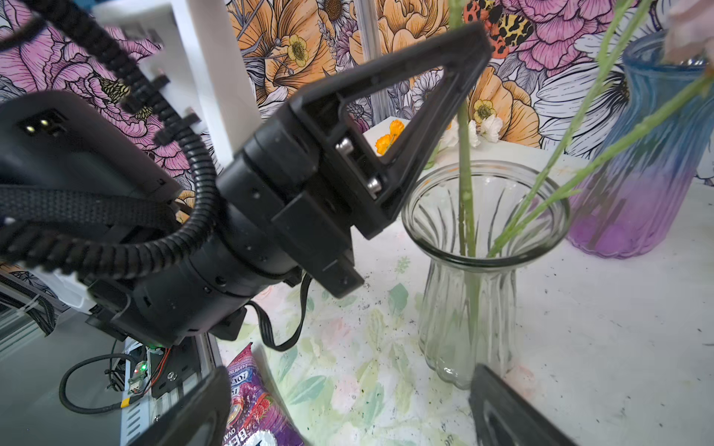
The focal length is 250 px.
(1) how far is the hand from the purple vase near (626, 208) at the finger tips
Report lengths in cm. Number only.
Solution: 38.7
